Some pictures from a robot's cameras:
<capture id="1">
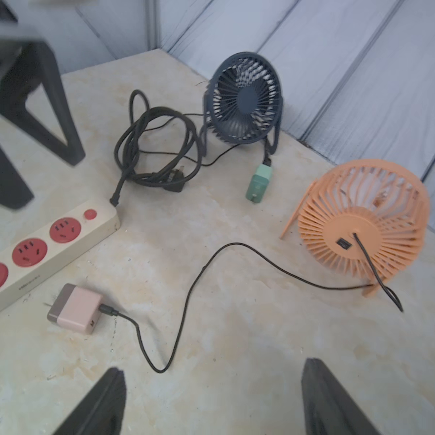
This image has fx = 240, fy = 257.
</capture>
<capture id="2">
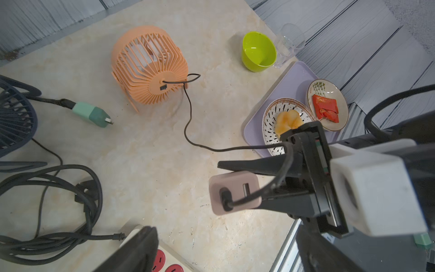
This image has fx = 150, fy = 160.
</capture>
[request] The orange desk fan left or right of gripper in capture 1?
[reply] right
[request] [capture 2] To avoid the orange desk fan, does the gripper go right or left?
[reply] right
